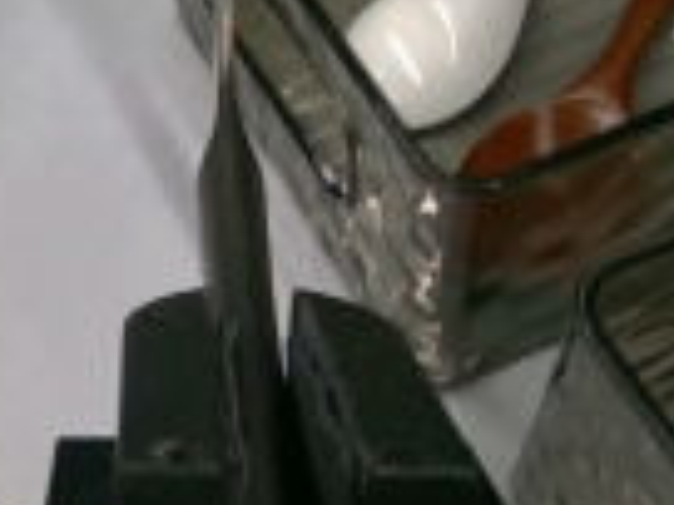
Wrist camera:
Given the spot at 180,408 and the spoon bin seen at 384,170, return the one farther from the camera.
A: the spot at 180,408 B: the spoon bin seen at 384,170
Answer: B
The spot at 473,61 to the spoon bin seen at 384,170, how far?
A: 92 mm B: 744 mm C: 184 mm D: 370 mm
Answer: A
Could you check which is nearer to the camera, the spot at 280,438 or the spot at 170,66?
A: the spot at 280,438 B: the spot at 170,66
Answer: A
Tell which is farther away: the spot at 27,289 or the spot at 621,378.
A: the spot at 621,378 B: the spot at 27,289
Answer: B
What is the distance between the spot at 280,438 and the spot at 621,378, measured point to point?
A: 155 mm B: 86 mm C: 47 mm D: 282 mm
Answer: B
